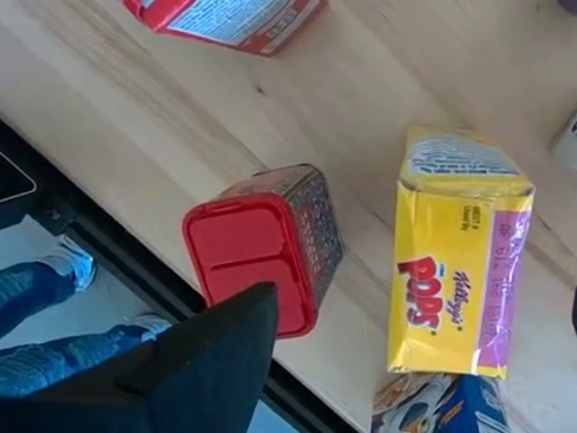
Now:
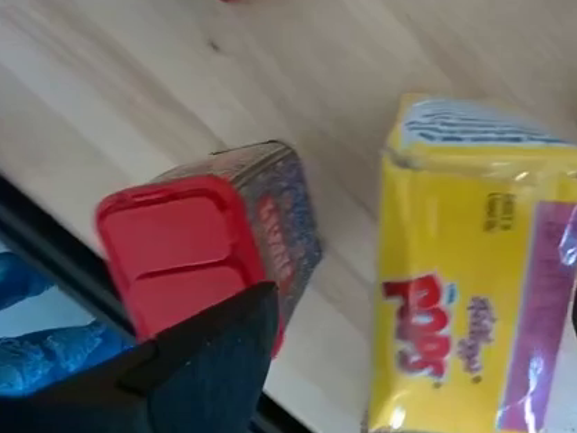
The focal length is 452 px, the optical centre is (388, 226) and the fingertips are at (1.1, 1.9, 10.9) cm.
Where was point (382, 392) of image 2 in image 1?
[397, 339]
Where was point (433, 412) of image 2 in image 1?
[432, 352]
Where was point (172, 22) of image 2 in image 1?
[227, 73]
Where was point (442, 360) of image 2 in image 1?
[436, 315]
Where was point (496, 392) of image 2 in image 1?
[473, 337]
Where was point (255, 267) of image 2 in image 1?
[299, 262]
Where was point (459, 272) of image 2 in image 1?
[446, 255]
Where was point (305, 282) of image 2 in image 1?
[330, 277]
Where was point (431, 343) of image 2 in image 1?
[429, 303]
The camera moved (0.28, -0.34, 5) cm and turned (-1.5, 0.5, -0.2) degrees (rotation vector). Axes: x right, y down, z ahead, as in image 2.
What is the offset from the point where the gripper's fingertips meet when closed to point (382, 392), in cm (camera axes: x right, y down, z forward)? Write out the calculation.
Same point in image 1: (397, 339)
Lens distortion: small
Without the rotation = (397, 339) rotated by (1.5, -0.5, 0.2) degrees = (393, 327)
Shift in y = 327 - 392 = -65 px
Pixels from centre = 327 - 226 = 101 px
Depth = (focal length * move down - pixels from centre * move ahead) / shift = (452 * (-0.34) - 101 * 5) / (-65) = (-153.68 - 505) / (-65) = -658.68 / (-65) = 10.1 cm
Right of the camera = (x - centre x) * depth / focal length = (382 - 388) * 10.1 / 452 = -0.1 cm
Down from the camera = (y - centre y) * depth / focal length = (392 - 226) * 10.1 / 452 = 3.7 cm
Offset = (right, down, depth) - fingertips = (-0.1, 3.7, 10.1) - (1.1, 1.9, 10.9) = (-1.2, 1.8, -0.8) cm
Would closing now pinch that exact spot? maybe
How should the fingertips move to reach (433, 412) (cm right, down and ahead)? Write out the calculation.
Same point in image 1: (432, 352)
Lens distortion: small
Without the rotation = (432, 352) rotated by (1.5, -0.5, 0.2) degrees = (427, 339)
Shift in y = 339 - 412 = -73 px
Pixels from centre = 339 - 226 = 113 px
Depth = (focal length * move down - pixels from centre * move ahead) / shift = (452 * (-0.34) - 113 * 5) / (-73) = (-153.68 - 565) / (-73) = -718.68 / (-73) = 9.8 cm
Right of the camera = (x - centre x) * depth / focal length = (433 - 388) * 9.8 / 452 = 1.0 cm
Down from the camera = (y - centre y) * depth / focal length = (412 - 226) * 9.8 / 452 = 4.0 cm
Offset = (right, down, depth) - fingertips = (1.0, 4.0, 9.8) - (1.1, 1.9, 10.9) = (-0.1, 2.1, -1.1) cm
Would closing now pinch that exact spot? maybe
